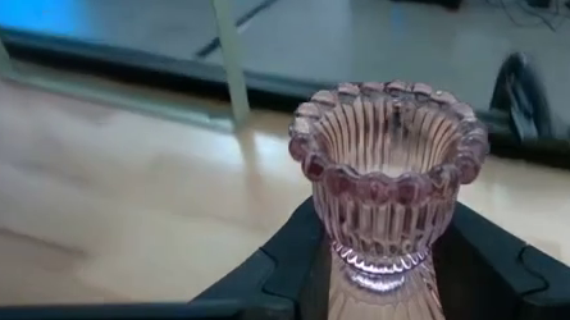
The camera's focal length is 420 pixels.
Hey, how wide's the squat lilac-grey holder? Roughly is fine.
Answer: 0.04 metres.
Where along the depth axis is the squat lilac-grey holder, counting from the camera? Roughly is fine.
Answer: 0.10 metres.
